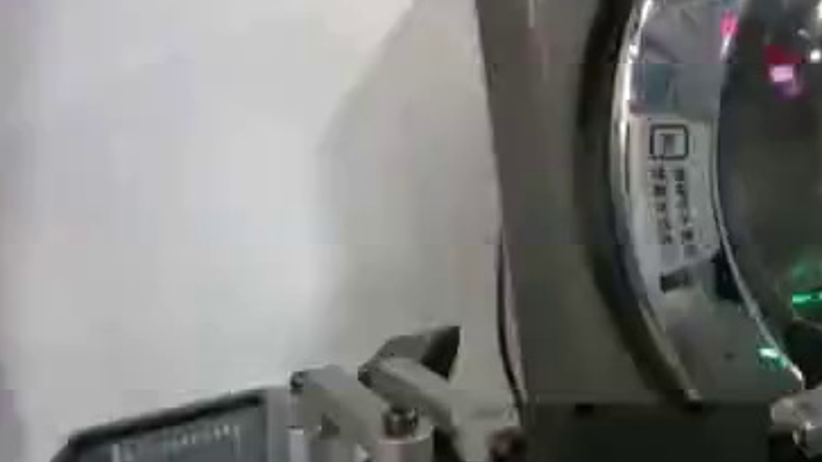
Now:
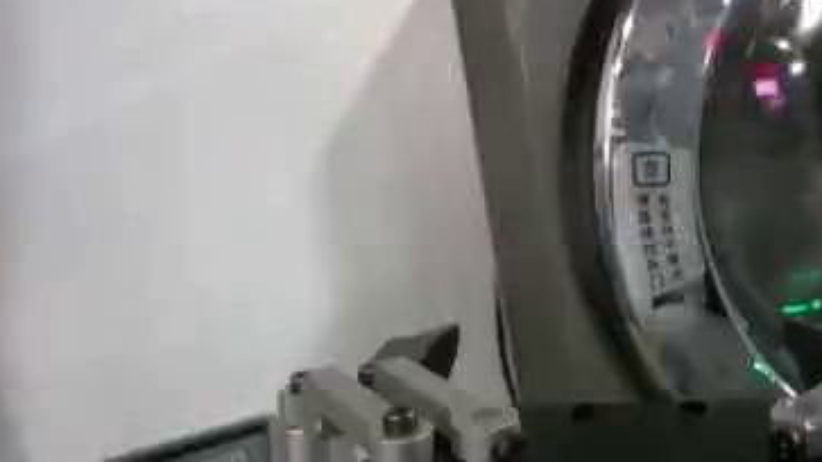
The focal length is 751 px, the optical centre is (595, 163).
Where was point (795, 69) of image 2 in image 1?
[814, 56]
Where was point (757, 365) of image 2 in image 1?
[767, 351]
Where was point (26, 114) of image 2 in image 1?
[33, 76]
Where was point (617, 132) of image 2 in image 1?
[634, 110]
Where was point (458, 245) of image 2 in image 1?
[461, 227]
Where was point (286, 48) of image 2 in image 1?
[296, 22]
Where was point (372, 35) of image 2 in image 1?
[384, 12]
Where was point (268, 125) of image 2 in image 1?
[275, 98]
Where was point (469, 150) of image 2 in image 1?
[477, 132]
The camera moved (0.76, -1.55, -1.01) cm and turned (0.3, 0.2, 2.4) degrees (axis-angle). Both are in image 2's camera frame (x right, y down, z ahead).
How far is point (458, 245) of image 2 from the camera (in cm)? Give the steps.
In image 1: (461, 227)
Lens distortion: small
Corrected for the turn = (461, 227) rotated by (-0.3, -0.2, -2.4) degrees = (461, 237)
Parallax in y = 237 − 245 = -8 px, too small to triangulate
Estimated depth ≈ 132.8 cm
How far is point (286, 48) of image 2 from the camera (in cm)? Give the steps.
In image 1: (296, 22)
Lens distortion: small
Corrected for the turn = (296, 22) rotated by (-0.3, -0.2, -2.4) degrees = (288, 39)
Parallax in y = 39 − 48 = -9 px, too small to triangulate
Estimated depth ≈ 128.7 cm
